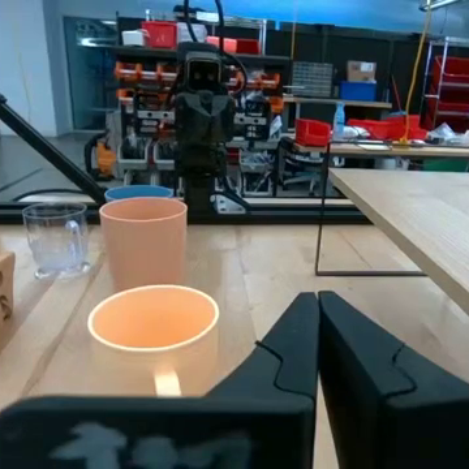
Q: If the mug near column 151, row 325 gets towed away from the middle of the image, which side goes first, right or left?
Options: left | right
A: left
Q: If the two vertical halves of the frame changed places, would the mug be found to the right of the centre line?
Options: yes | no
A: yes
